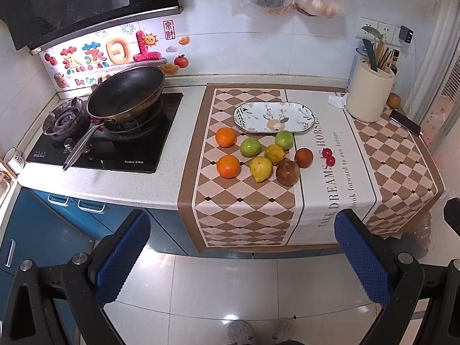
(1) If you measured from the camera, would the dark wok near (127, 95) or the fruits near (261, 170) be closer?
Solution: The fruits.
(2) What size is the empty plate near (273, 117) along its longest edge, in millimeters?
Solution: Approximately 287 mm.
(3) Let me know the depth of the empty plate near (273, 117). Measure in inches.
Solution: Approximately 30.7 in.
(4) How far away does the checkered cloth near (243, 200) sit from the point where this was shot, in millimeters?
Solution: Approximately 573 mm.
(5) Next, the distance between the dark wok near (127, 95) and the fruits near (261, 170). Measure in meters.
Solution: Approximately 0.602 m.
